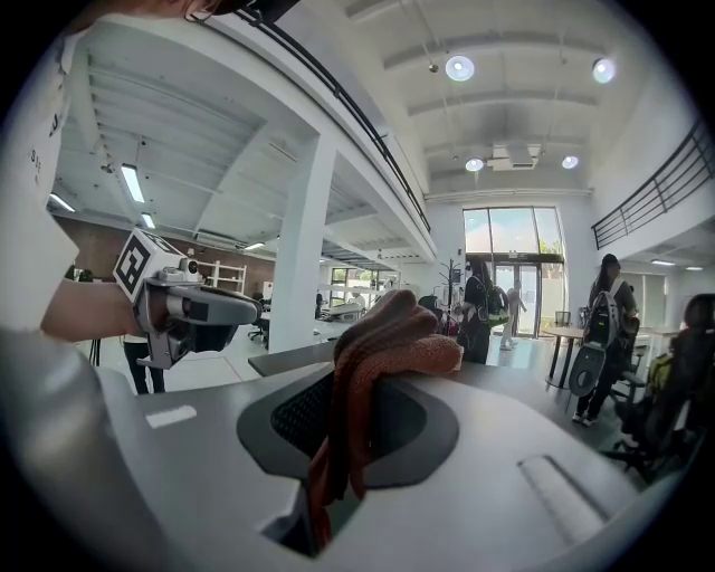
Operator: Tell me how far into the scene the spot at x=368, y=399 sits, measured from the camera. Report lengths in inches.
Robot: I'd say 3.3 inches.
Operator: Find the cloth. Give the pixel, then the depth in inches.
Robot: x=387, y=348, 3.4 inches
Operator: How far does the spot at x=297, y=239 lie from the point of view of this shot, in inches?
Robot: Estimated at 46.0 inches.
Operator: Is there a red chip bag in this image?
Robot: No.
